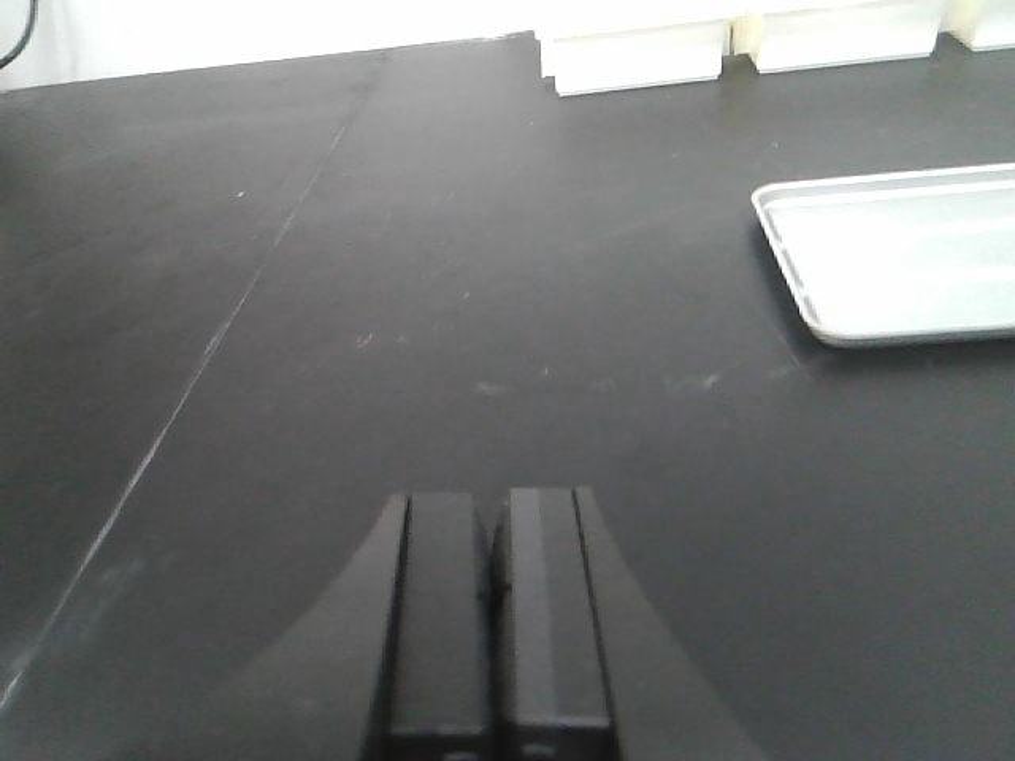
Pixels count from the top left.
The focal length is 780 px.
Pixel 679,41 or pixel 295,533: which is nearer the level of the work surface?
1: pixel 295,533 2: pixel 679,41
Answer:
1
